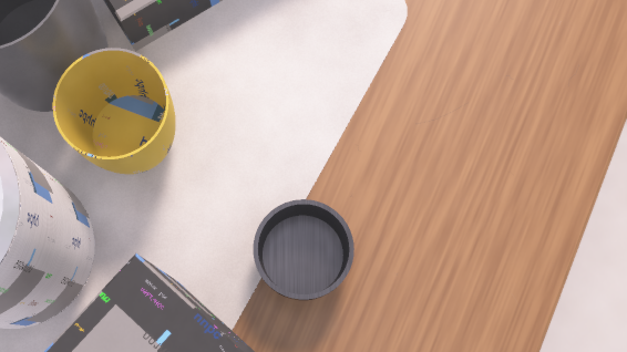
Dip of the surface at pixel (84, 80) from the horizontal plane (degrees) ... 87
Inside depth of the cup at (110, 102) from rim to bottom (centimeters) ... 4.4
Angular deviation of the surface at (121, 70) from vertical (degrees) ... 4
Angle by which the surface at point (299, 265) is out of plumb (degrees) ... 90
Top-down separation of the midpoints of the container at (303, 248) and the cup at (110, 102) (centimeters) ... 10.0
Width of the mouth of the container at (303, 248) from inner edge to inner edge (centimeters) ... 4.0
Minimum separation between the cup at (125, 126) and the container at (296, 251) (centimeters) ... 5.4
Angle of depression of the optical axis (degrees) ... 76
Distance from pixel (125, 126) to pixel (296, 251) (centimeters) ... 10.1
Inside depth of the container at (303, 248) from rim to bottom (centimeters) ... 2.0
